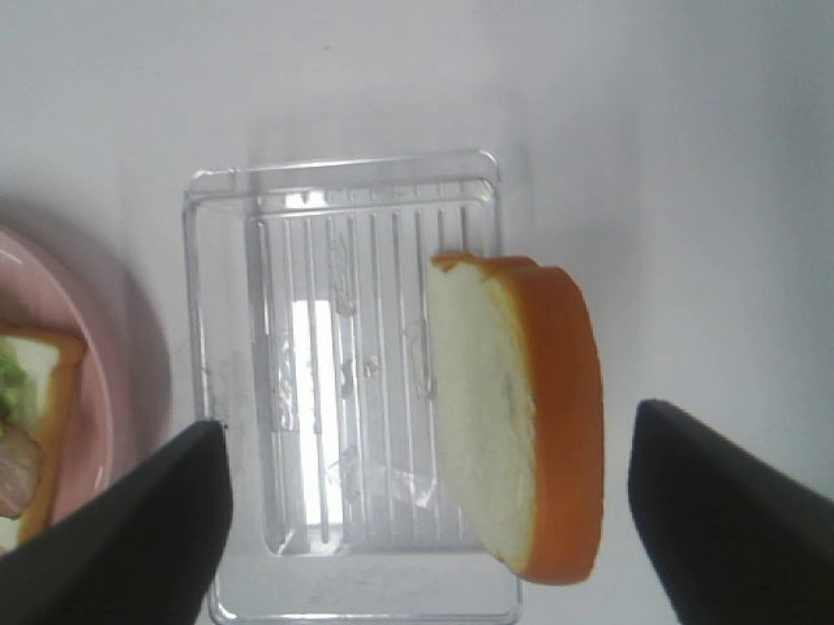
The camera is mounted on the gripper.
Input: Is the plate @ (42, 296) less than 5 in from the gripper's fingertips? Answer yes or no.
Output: no
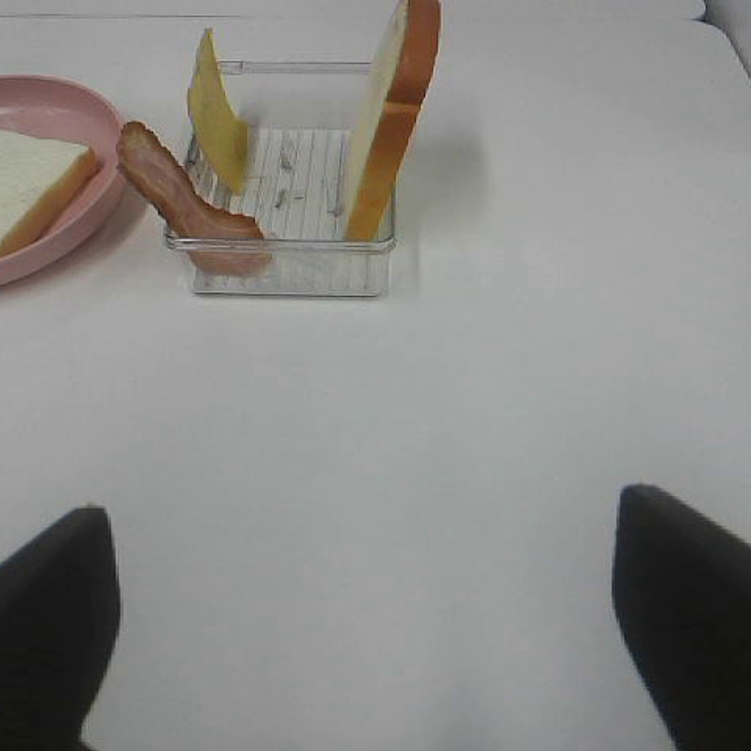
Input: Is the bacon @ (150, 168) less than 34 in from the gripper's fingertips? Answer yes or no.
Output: yes
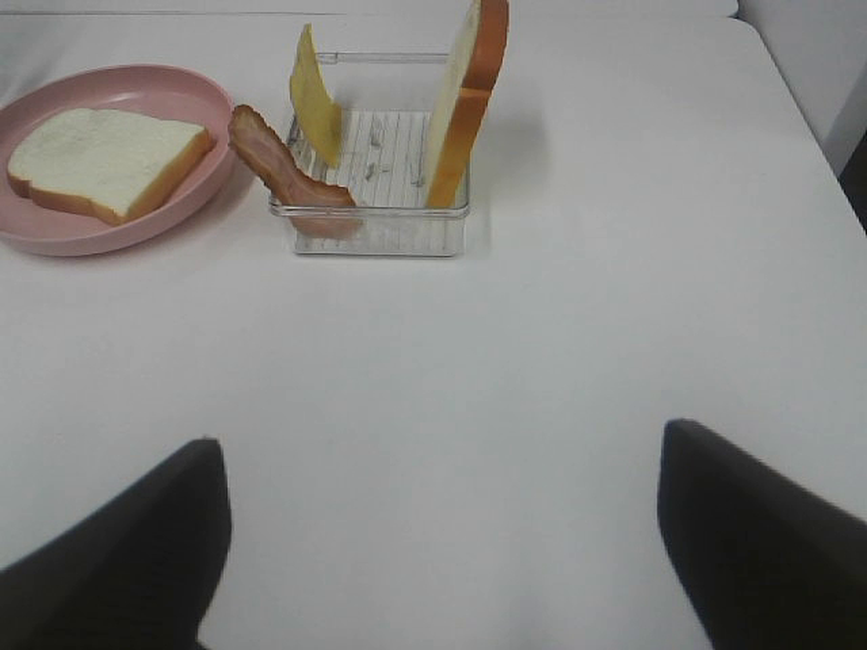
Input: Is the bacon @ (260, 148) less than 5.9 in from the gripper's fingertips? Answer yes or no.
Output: no
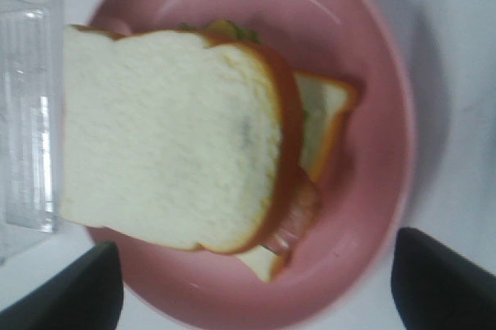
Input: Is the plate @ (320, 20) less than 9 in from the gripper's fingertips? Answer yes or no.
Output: yes
